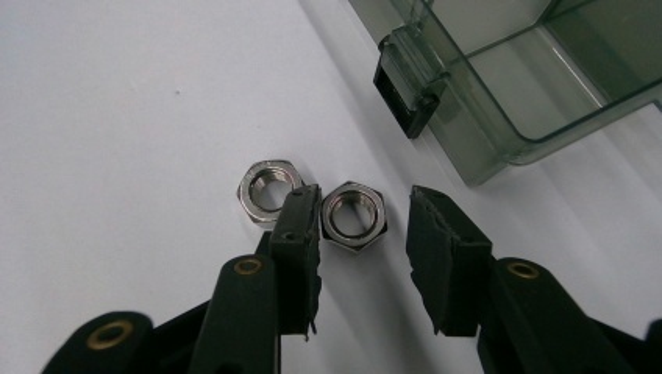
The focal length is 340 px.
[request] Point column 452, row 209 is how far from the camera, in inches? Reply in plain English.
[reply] The camera is separated from point column 452, row 209 by 3.1 in.
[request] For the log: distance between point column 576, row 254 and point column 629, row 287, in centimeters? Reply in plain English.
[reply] The distance separating point column 576, row 254 and point column 629, row 287 is roughly 1.8 cm.
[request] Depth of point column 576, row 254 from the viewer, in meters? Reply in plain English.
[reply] The estimated depth of point column 576, row 254 from the camera is 0.112 m.
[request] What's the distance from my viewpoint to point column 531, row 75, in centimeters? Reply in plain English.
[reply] Along the camera's viewing axis, point column 531, row 75 is 12.9 cm out.
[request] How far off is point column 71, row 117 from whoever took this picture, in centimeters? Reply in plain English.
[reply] The depth of point column 71, row 117 is 13.5 cm.
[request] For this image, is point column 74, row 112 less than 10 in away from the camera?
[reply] Yes
